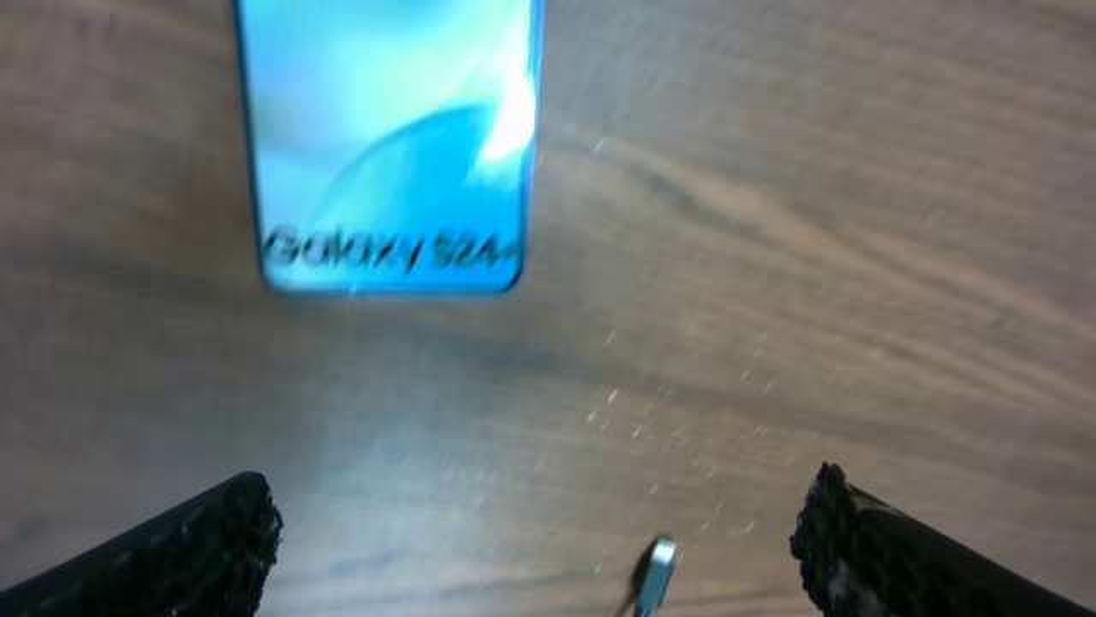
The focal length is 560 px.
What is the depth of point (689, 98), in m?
0.174
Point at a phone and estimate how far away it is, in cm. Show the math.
Location: (394, 83)
Edge pixels: (249, 147), (533, 147)
Apparent size = 533 - 249 = 284 px
Actual size ≈ 7.6 cm
Depth = focal length · actual size / apparent size = 560 · 7.6 / 284 = 15.0 cm
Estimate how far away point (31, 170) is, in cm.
14.3
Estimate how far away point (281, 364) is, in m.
0.174
